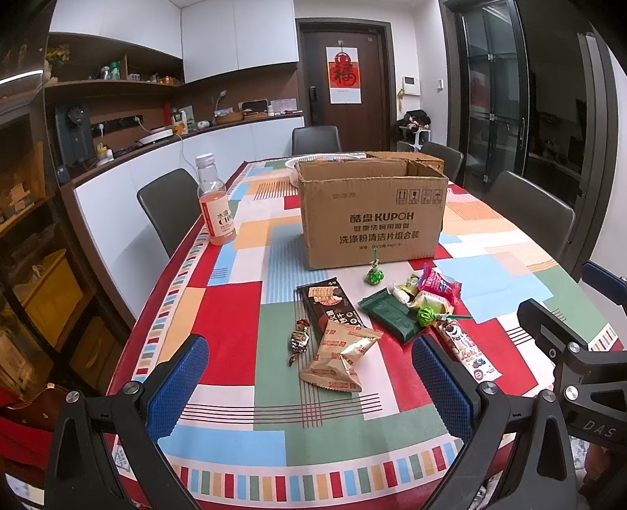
Q1. depth from camera for the dark green packet at <391, 316>
1: 557 mm
2: 302 mm
A1. 2: 302 mm

Q2. Tell me the distance from the viewpoint to the patterned tablecloth at <233, 346>.
1: 755 mm
2: 178 mm
3: 288 mm
4: 467 mm
A2. 3: 288 mm

Q3. Which one's further back, the bear-printed stick pack at <465, 350> or the black cracker pack at <331, 304>?
1: the black cracker pack
2: the bear-printed stick pack
A3. 1: the black cracker pack

Q4. From this vantage point, how far off is the pink drink bottle at <215, 202>?
1: 117 mm
2: 467 mm
3: 294 mm
4: 185 mm
A4. 2: 467 mm

Q5. How far away from the viewer does the open cardboard box at <373, 218> sit?
1: 169 mm
2: 362 mm
3: 1656 mm
4: 774 mm
A5. 2: 362 mm

Q6. 200 mm — is pixel <374, 164> closer than that to the camera?
1: No
2: Yes
A6. 1: No

Q7. What depth would a depth sensor at the camera report for the small foil candy at <299, 340>?
1: 275 mm
2: 390 mm
A7. 1: 275 mm

